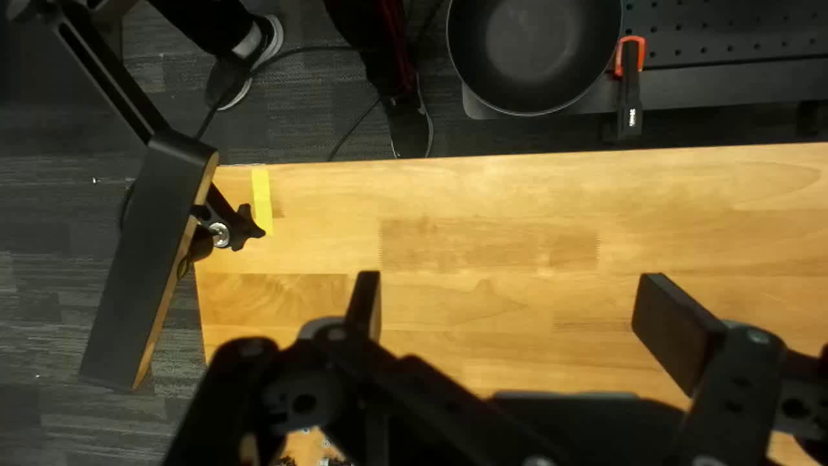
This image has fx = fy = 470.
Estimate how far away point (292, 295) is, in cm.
66.5
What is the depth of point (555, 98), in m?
0.52
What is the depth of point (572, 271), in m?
0.58
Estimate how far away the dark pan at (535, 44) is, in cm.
50.2
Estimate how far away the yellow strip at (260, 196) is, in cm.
64.9
